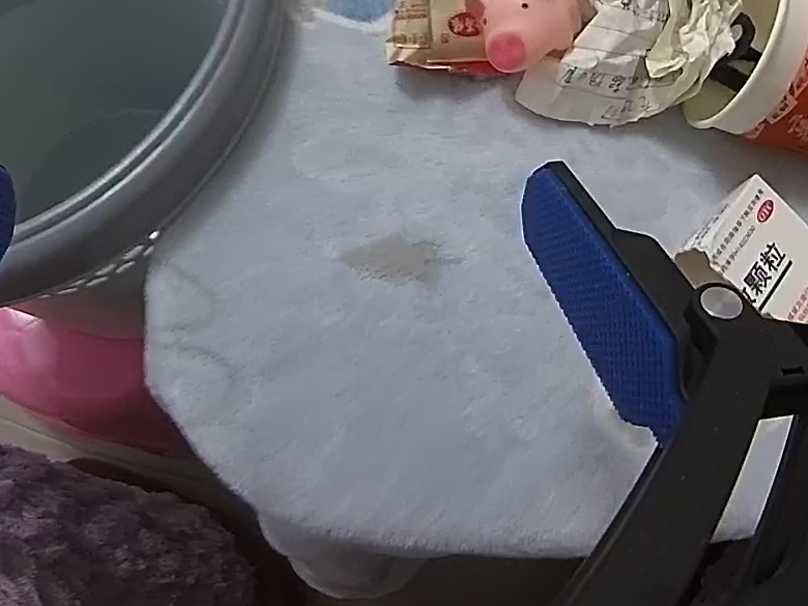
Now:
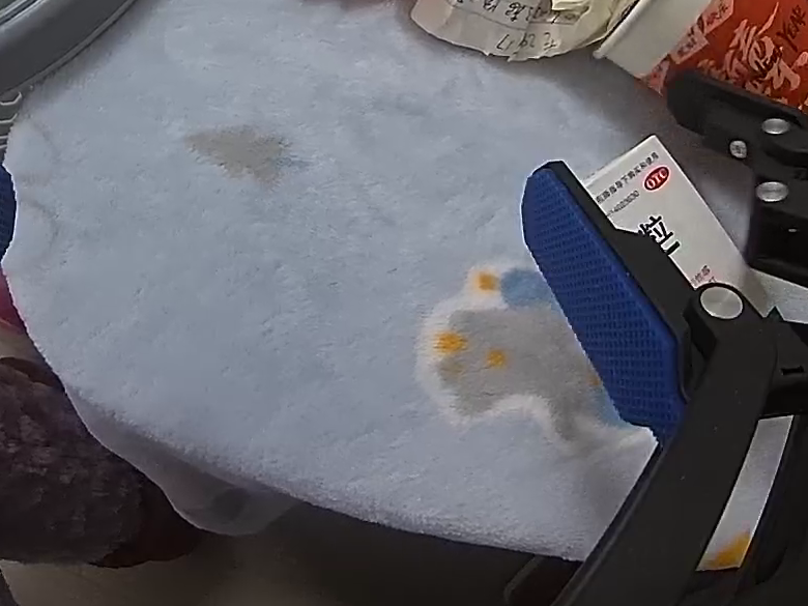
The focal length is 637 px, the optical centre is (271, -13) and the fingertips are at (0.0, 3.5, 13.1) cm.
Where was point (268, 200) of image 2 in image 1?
[437, 299]
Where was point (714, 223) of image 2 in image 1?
out of view
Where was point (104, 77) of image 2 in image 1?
[239, 206]
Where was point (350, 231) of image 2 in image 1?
[516, 311]
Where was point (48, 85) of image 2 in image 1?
[180, 224]
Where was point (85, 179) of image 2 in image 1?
[252, 313]
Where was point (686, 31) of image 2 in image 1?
[781, 98]
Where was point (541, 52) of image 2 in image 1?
[638, 114]
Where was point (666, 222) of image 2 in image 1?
[780, 247]
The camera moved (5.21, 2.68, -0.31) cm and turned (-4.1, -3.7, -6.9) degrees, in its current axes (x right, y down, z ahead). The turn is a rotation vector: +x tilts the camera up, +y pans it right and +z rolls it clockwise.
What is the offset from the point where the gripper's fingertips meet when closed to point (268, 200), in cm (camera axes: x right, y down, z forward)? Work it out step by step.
Same point in image 1: (437, 299)
Lens distortion: too large to triangulate
Depth ≈ 18.2 cm
Right of the camera ≈ -0.1 cm
Down from the camera ≈ 6.3 cm
From the fingertips = (right, down, depth) - fingertips = (-0.1, 6.3, 18.2) - (0.0, 3.5, 13.1) = (-0.1, 2.8, 5.1) cm
Between the fingers? no
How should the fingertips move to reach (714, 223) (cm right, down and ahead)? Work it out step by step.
Same point in image 1: out of view, so can't triangulate
Depth ≈ 13.7 cm
Right of the camera ≈ 12.4 cm
Down from the camera ≈ 6.6 cm
From the fingertips = (right, down, depth) - fingertips = (12.4, 6.6, 13.7) - (0.0, 3.5, 13.1) = (12.4, 3.1, 0.6) cm
Between the fingers? no
